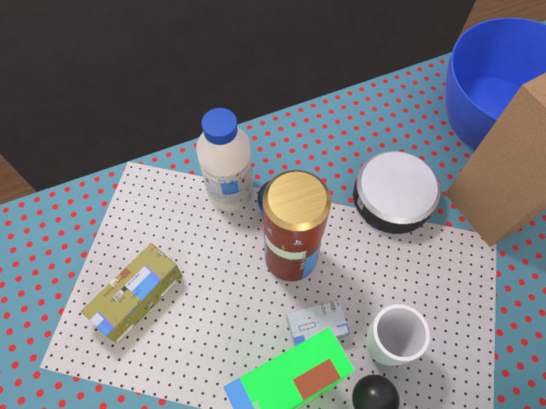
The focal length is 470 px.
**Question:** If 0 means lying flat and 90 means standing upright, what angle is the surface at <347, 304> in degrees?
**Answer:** 0

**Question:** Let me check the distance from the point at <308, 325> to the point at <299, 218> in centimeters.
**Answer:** 12.6

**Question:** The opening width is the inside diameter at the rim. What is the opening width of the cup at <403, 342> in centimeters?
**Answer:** 3.9

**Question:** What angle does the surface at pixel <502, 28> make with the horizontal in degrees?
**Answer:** 83

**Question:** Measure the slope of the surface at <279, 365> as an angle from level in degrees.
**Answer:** 0

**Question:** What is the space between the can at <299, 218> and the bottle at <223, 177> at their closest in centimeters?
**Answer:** 4.9

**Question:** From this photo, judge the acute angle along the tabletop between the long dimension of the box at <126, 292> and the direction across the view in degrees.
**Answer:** 50

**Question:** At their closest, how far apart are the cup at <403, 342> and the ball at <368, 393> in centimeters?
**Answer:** 1.0

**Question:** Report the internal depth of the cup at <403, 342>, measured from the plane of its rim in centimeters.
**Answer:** 6.6

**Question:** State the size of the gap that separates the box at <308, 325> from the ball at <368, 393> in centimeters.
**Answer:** 3.9

